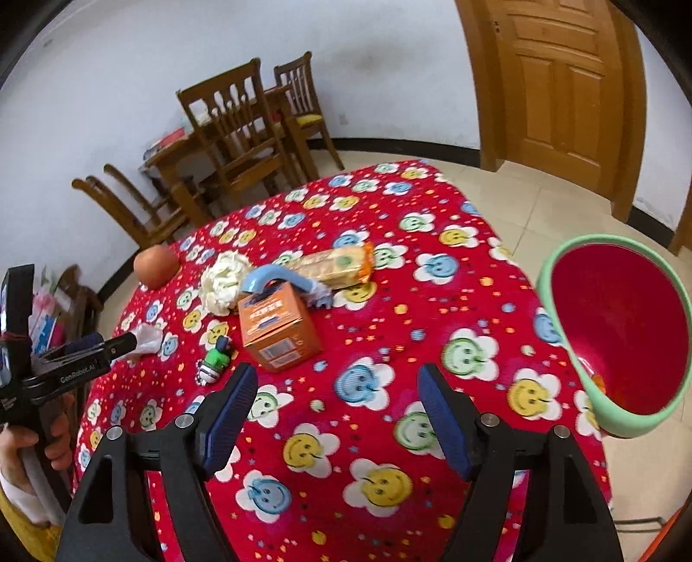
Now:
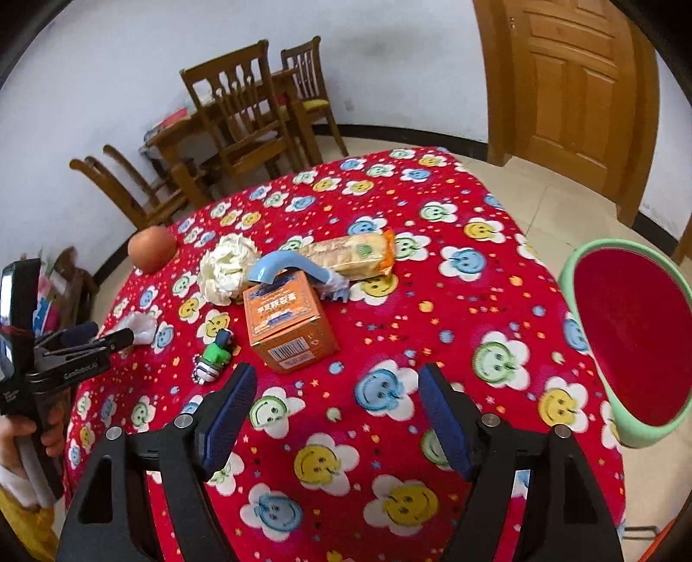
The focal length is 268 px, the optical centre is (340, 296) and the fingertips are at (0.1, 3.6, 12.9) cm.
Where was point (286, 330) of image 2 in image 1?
[273, 332]
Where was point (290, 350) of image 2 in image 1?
[279, 351]
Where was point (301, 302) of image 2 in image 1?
[286, 308]
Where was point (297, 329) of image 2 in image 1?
[283, 331]
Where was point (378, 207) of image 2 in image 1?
[361, 221]
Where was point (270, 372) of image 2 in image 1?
[264, 372]
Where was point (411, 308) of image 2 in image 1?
[387, 311]
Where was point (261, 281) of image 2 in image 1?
[253, 291]
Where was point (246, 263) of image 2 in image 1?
[241, 277]
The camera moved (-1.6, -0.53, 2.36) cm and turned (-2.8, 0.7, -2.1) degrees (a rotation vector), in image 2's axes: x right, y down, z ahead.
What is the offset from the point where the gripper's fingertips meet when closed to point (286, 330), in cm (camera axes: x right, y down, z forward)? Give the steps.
Match in image 1: (273, 332)
Lens distortion: small
Corrected for the turn = (273, 332) rotated by (2.8, -0.7, 2.1) degrees = (269, 316)
Shift in x = 269 − 286 = -17 px
Pixels from centre = 269 − 340 = -71 px
Depth = (focal length × move right − pixels from centre × move ahead) ÷ shift = (268 × (-1.6) − (-71) × 2.36) ÷ (-17) = (-428.8 − (-167.56)) ÷ (-17) = -261.24 ÷ (-17) = 15.4 cm
Right of the camera = (x − centre x) × depth ÷ focal length = (286 − 340) × 15.4 ÷ 268 = -3.1 cm
Down from the camera = (y − centre y) × depth ÷ focal length = (330 − 296) × 15.4 ÷ 268 = 2.0 cm
Offset = (right, down, depth) − fingertips = (-3.1, 2.0, 15.4) − (0.1, 3.6, 12.9) = (-3.2, -1.6, 2.5) cm
Between the fingers? no
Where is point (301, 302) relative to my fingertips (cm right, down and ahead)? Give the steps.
Match in image 1: (286, 308)
Lens distortion: small
Corrected for the turn = (286, 308) rotated by (2.8, -0.7, 2.1) degrees = (282, 293)
Shift in x = 282 − 301 = -19 px
Pixels from centre = 282 − 340 = -58 px
Depth = (focal length × move right − pixels from centre × move ahead) ÷ shift = (268 × (-1.6) − (-58) × 2.36) ÷ (-19) = (-428.8 − (-136.88)) ÷ (-19) = -291.92 ÷ (-19) = 15.4 cm
Right of the camera = (x − centre x) × depth ÷ focal length = (301 − 340) × 15.4 ÷ 268 = -2.2 cm
Down from the camera = (y − centre y) × depth ÷ focal length = (302 − 296) × 15.4 ÷ 268 = 0.3 cm
Offset = (right, down, depth) − fingertips = (-2.2, 0.3, 15.4) − (0.1, 3.6, 12.9) = (-2.3, -3.3, 2.5) cm
Between the fingers? no
